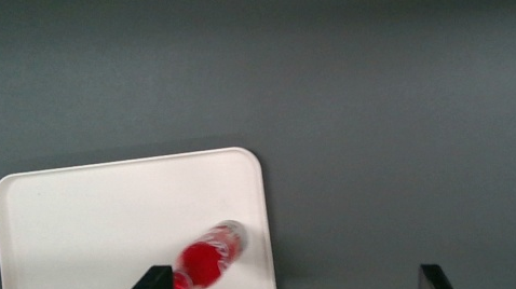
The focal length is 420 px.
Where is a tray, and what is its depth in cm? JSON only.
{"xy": [65, 226], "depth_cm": 56.7}
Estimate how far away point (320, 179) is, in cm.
54.8
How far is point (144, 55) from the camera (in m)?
0.563
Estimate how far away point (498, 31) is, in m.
0.536
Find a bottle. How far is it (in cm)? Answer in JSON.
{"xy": [209, 259], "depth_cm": 42.1}
